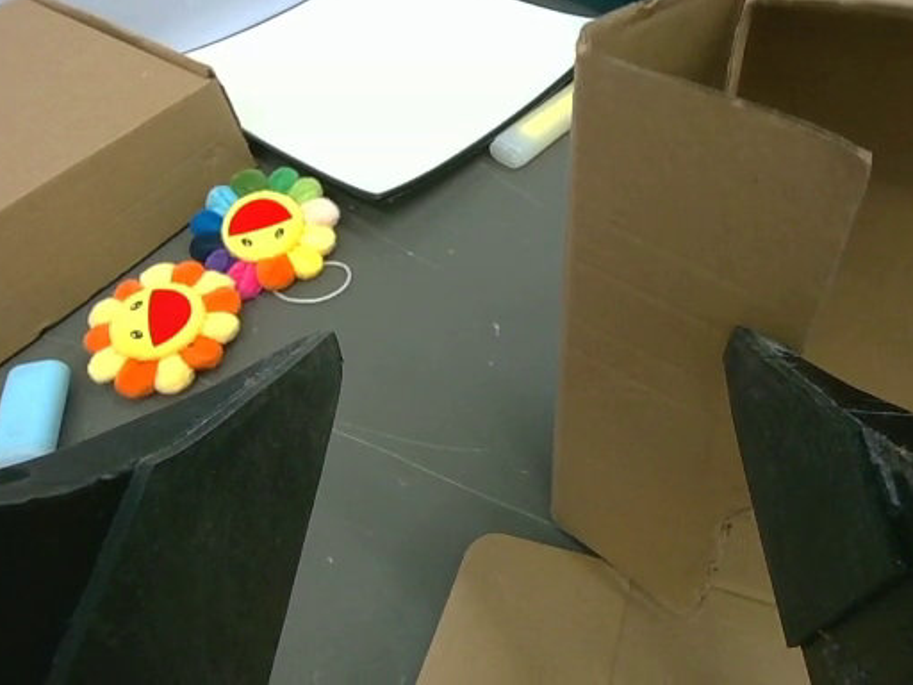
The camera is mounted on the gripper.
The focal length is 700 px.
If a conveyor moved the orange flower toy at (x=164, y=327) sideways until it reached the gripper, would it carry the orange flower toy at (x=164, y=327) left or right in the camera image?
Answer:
right
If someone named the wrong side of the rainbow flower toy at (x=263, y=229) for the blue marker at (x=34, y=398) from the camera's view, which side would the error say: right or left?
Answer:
right
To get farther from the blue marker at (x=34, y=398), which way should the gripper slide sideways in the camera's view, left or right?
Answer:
right
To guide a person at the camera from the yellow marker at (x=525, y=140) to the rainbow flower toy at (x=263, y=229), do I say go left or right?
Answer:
left
